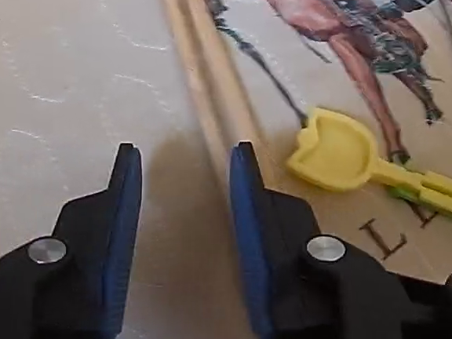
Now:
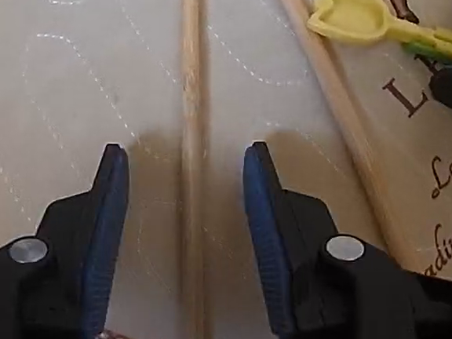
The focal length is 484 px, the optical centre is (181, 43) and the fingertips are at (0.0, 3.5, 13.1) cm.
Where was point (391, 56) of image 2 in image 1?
[375, 195]
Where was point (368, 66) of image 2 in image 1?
[347, 206]
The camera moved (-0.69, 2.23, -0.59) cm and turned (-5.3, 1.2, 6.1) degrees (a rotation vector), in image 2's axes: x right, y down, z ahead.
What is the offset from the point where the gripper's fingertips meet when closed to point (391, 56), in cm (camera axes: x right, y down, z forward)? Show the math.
Match in image 1: (375, 195)
Lens distortion: too large to triangulate
Depth ~ 14.1 cm
Right of the camera ~ 6.6 cm
Down from the camera ~ 0.4 cm
Offset = (right, down, depth) - fingertips = (6.6, 0.4, 14.1) - (0.0, 3.5, 13.1) = (6.6, -3.1, 1.0) cm
Would closing now pinch that exact spot? no
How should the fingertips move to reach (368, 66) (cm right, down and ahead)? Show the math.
Match in image 1: (347, 206)
Lens distortion: too large to triangulate
Depth ~ 14.0 cm
Right of the camera ~ 5.7 cm
Down from the camera ~ 0.7 cm
Offset = (right, down, depth) - fingertips = (5.7, 0.7, 14.0) - (0.0, 3.5, 13.1) = (5.7, -2.8, 0.9) cm
Would closing now pinch that exact spot? no
